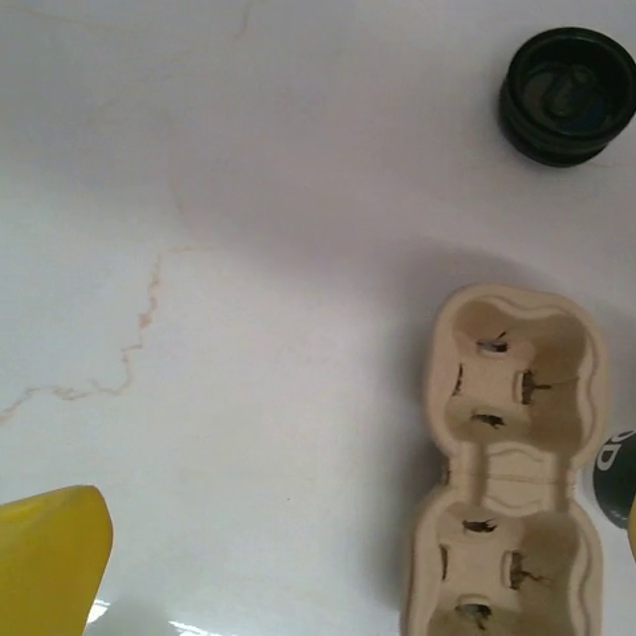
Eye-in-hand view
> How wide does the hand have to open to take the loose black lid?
about 8.8 cm
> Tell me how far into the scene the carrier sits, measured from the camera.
about 28.0 cm
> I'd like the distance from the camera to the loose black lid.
about 36.6 cm
